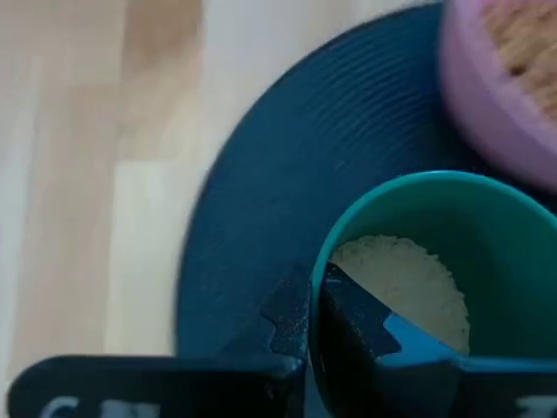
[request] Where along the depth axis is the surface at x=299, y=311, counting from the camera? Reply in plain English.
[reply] The z-distance from the camera to the surface at x=299, y=311 is 7.4cm.
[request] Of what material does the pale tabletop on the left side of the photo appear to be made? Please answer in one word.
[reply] Wood
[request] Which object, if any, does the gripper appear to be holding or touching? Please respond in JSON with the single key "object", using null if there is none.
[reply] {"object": "teal cup"}
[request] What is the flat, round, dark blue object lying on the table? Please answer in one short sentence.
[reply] It appears to be a round placemat.
